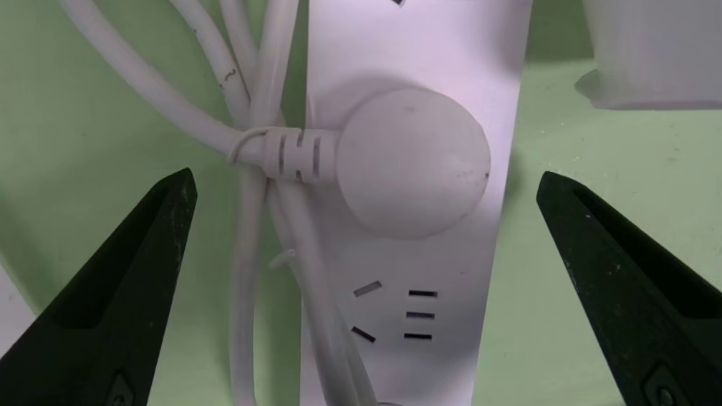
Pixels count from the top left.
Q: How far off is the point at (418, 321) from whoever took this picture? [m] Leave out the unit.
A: 0.122
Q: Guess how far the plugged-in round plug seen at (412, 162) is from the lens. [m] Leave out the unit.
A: 0.093
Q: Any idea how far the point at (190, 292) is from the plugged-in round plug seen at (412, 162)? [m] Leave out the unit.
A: 0.099
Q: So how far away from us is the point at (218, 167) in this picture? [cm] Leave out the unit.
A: 14.1
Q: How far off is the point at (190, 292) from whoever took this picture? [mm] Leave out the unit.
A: 154
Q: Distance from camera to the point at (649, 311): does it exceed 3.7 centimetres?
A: yes
